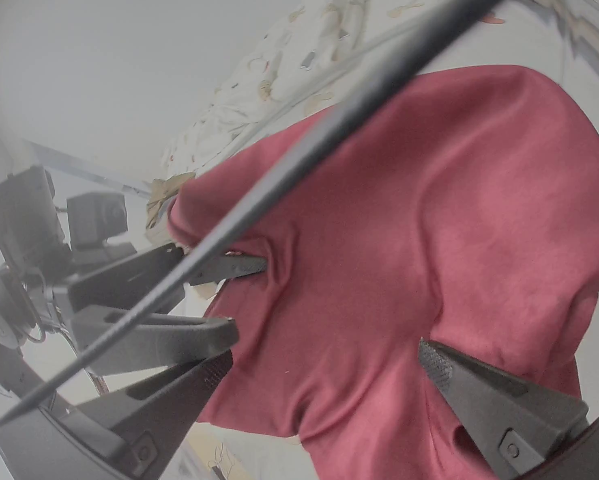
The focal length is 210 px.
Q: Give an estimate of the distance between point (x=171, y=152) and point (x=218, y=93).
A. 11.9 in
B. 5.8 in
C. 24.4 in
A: C.
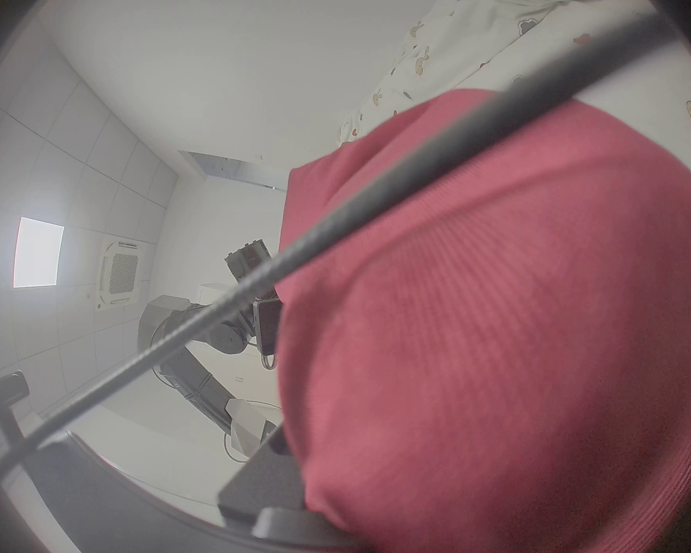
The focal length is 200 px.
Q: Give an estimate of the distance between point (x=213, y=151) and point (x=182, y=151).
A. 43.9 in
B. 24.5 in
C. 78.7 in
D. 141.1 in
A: B.
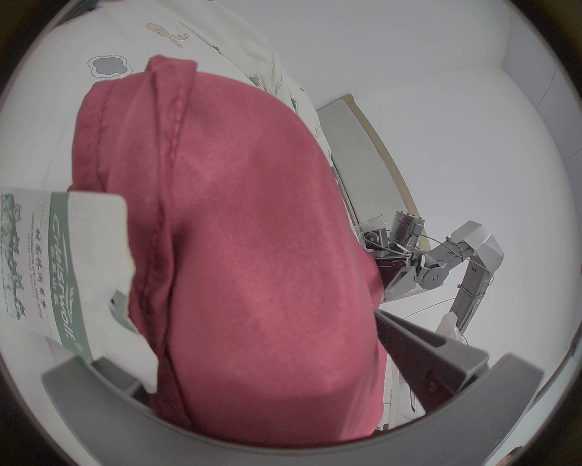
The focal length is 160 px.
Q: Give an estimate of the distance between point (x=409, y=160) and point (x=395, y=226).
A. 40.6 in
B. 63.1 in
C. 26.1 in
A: A.
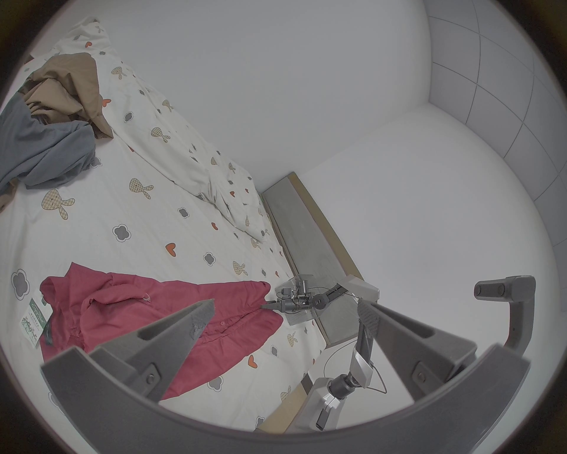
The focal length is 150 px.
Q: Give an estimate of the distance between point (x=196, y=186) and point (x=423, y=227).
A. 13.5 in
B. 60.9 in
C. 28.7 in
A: B.
